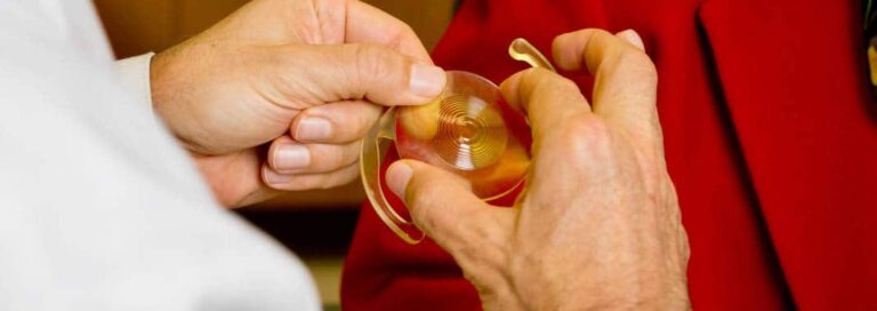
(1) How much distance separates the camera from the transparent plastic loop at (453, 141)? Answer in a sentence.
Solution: The transparent plastic loop at (453, 141) lies at roughly 57.3 centimetres from the camera.
